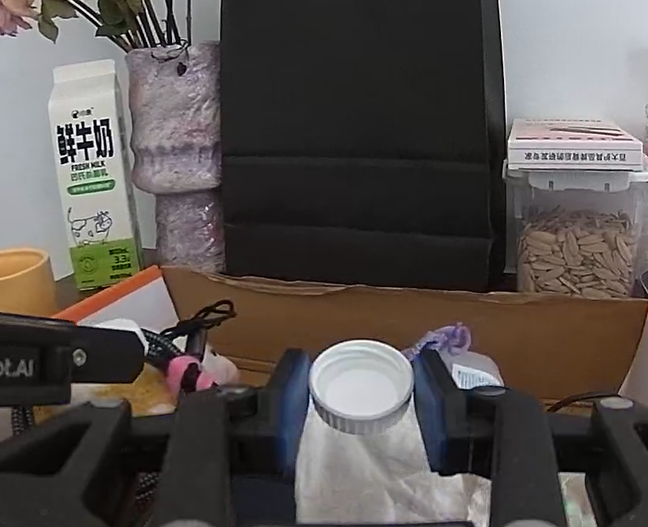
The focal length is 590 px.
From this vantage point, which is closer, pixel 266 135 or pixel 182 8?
pixel 266 135

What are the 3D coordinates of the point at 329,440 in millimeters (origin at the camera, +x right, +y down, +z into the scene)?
(2, 67, 214)

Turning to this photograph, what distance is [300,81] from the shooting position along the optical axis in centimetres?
49.3

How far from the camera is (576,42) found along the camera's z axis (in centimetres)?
47.9

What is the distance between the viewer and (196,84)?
535 mm

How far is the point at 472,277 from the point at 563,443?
390mm

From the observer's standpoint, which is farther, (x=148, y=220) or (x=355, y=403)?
(x=148, y=220)

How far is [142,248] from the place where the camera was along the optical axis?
63.7cm

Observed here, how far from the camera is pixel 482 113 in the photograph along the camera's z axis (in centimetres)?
42.5

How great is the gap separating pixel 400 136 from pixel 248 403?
391 millimetres

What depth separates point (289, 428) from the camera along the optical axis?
0.10 meters

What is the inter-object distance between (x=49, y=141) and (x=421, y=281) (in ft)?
2.03

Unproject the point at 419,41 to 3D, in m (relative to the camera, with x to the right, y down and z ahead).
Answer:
(0.074, -0.175, 0.435)

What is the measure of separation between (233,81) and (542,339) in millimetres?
361

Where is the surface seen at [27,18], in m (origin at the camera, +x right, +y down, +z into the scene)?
(-0.306, -0.242, 0.503)

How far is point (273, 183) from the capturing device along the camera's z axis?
20.84 inches

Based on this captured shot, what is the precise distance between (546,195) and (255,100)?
0.883 feet

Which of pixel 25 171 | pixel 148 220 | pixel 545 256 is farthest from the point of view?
pixel 25 171

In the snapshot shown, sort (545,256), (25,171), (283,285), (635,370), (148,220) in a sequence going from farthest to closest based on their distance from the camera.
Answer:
(25,171), (148,220), (545,256), (283,285), (635,370)

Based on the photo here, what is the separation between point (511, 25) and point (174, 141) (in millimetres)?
342

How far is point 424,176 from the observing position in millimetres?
465

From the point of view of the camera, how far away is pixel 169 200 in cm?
58.5

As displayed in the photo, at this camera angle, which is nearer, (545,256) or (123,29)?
(545,256)
